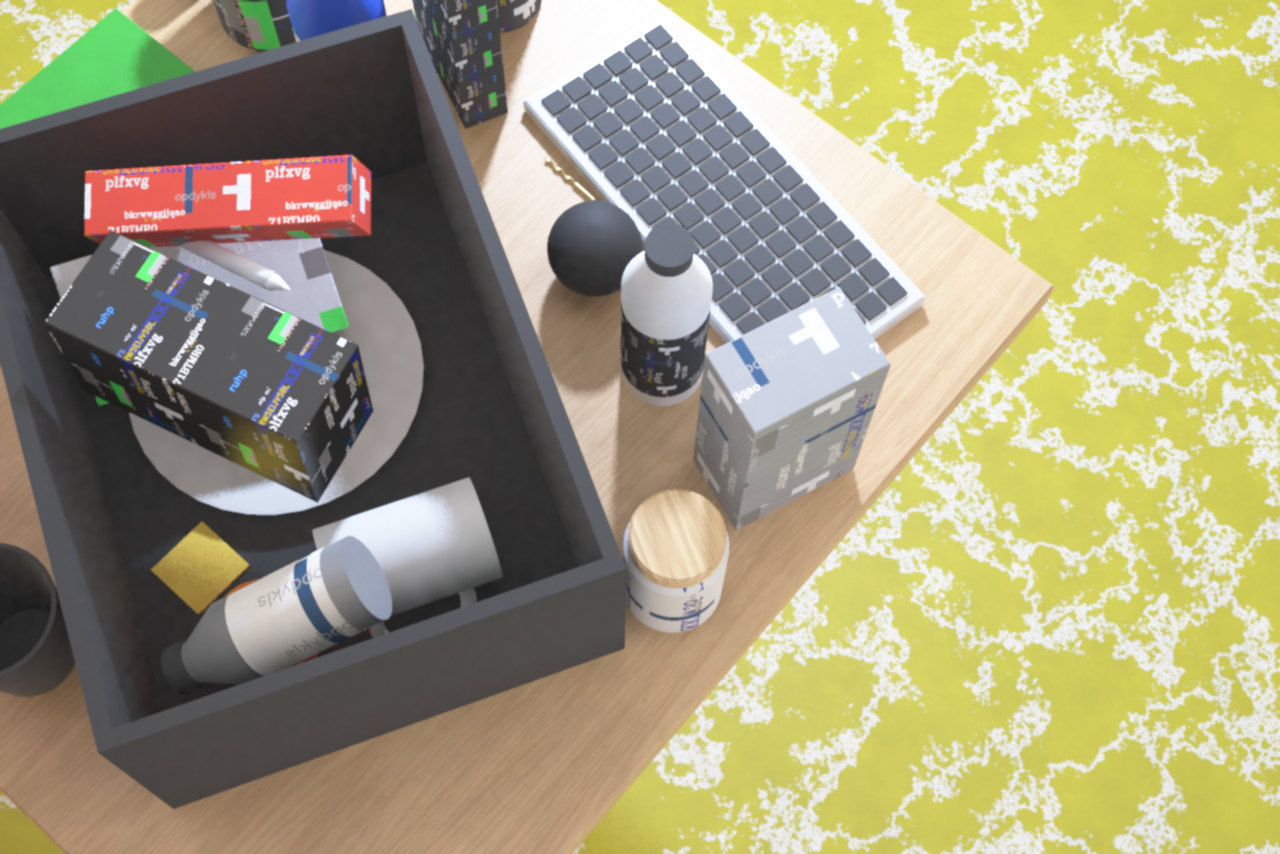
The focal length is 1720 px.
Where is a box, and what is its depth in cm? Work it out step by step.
Position in the image: (213, 365)
Opposite edges: (65, 293), (358, 433)
Apparent size = √((358 − 65)² + (433 − 293)²) = 325 px
Real size ≈ 18.9 cm
Depth = focal length × real size ÷ apparent size = 1720 × 18.9 ÷ 325 = 100.0 cm
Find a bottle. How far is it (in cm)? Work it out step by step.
Position in the image: (282, 618)
Opposite edges: (166, 677), (381, 570)
Apparent size = √((381 − 166)² + (677 − 570)²) = 240 px
Real size ≈ 14.1 cm
Depth = focal length × real size ÷ apparent size = 1720 × 14.1 ÷ 240 = 101.0 cm
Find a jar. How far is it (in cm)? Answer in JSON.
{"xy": [675, 560], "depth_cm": 102.7}
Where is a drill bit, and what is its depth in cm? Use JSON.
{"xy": [570, 180], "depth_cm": 124.6}
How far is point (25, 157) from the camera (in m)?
1.080
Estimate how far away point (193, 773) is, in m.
1.016
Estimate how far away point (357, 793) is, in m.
1.077
